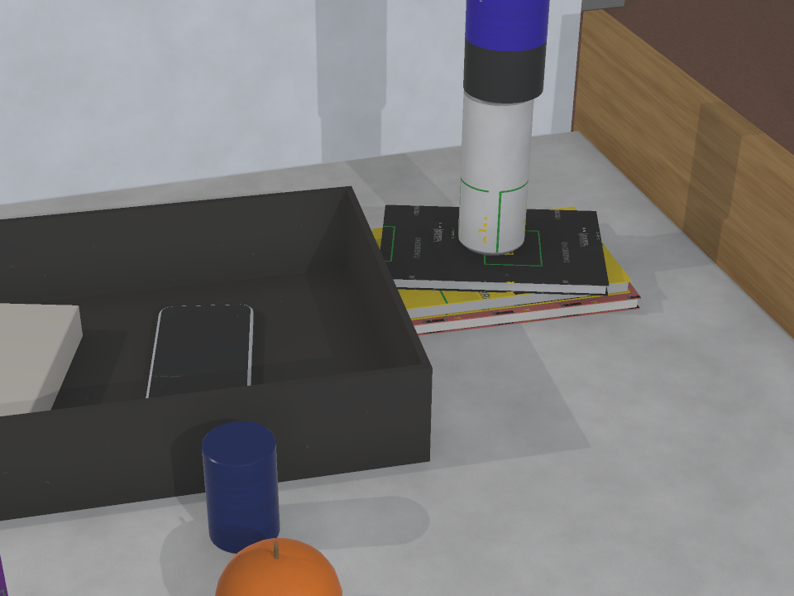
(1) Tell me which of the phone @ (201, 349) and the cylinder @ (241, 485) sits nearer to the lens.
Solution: the cylinder
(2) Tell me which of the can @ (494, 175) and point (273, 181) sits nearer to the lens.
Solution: the can @ (494, 175)
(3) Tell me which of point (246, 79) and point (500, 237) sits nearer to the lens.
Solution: point (500, 237)
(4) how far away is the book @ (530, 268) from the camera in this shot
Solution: 1037 millimeters
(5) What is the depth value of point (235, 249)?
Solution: 1059 millimeters
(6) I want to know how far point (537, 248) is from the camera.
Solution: 1064 millimeters
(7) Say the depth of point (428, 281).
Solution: 1025 millimeters
